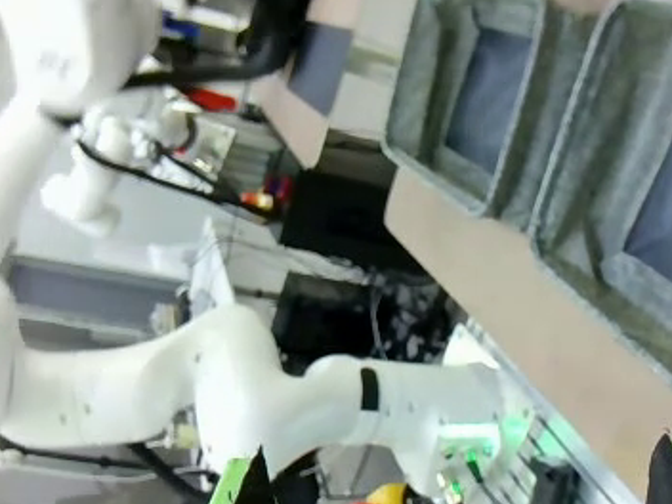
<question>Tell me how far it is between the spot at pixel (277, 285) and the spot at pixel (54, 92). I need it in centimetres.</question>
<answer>approximately 262.0 cm</answer>
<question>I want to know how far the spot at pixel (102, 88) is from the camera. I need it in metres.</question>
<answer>approximately 0.519 m</answer>
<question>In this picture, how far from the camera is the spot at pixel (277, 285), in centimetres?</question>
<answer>approximately 311.8 cm</answer>
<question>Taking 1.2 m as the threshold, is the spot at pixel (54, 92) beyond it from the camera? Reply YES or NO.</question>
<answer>NO</answer>
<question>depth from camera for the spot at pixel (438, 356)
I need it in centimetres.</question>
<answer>approximately 261.7 cm</answer>
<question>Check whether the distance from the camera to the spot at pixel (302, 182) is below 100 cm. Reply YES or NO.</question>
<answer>NO</answer>
